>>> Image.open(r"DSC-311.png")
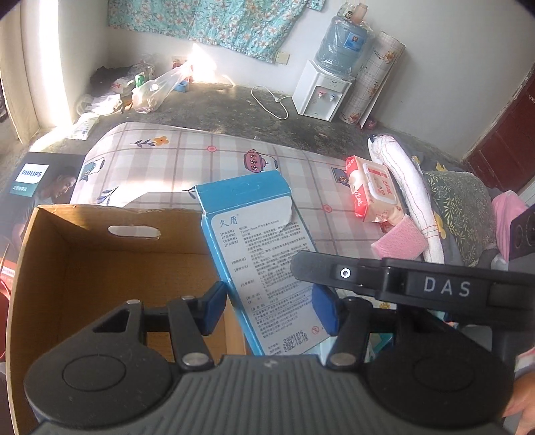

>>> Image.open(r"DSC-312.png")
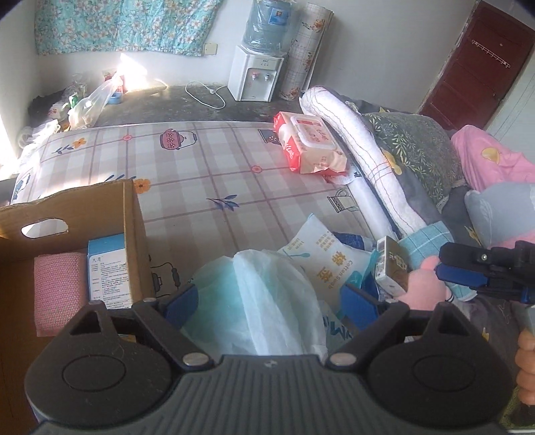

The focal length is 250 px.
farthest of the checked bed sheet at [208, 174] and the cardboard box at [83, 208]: The checked bed sheet
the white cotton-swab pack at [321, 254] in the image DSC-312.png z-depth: 321 millimeters
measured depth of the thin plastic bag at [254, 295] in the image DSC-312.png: 216 millimeters
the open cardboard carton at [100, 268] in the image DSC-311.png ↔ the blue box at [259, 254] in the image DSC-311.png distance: 309 millimeters
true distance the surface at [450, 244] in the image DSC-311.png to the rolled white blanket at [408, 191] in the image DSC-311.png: 164 millimeters
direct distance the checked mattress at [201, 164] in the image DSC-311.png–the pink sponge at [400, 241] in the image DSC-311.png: 441 millimeters
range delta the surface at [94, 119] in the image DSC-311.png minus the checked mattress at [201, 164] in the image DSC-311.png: 578 millimeters
